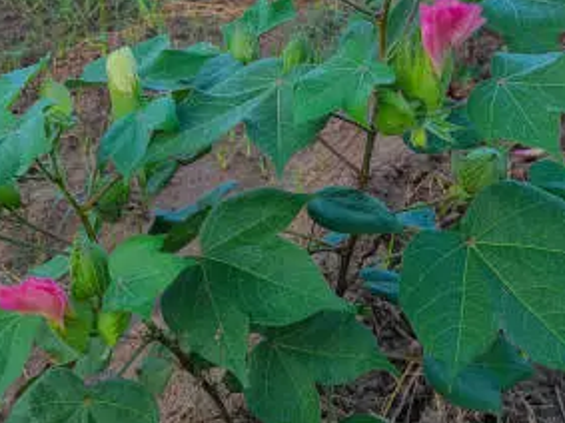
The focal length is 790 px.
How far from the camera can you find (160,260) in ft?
2.50

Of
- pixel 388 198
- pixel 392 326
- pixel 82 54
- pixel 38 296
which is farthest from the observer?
pixel 82 54

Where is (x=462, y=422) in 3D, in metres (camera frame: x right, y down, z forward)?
(0.32, 0.37, 1.41)

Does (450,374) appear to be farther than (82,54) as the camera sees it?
No

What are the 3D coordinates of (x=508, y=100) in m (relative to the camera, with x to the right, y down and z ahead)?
(0.25, -0.12, 0.87)

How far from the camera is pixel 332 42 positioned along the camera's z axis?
2819mm

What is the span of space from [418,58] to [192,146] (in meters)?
0.26

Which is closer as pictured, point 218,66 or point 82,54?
point 218,66

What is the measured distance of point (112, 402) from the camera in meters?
0.90

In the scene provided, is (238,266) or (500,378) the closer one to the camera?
(238,266)

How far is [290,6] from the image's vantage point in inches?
42.0

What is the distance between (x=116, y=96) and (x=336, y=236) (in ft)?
2.24

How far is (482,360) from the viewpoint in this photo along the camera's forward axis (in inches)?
44.8

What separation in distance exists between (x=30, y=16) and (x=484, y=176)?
280cm

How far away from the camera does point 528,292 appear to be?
847mm

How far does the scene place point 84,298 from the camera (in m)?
0.83

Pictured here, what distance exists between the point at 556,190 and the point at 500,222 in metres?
0.22

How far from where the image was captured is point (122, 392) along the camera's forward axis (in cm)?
90

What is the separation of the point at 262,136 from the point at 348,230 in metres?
0.15

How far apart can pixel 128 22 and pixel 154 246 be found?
8.27 ft

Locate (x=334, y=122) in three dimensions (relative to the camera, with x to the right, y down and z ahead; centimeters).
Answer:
(17, -29, 253)

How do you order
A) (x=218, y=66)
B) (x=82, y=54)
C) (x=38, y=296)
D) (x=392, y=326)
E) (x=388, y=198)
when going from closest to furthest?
(x=38, y=296)
(x=218, y=66)
(x=392, y=326)
(x=388, y=198)
(x=82, y=54)

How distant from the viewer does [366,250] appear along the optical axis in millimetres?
1743
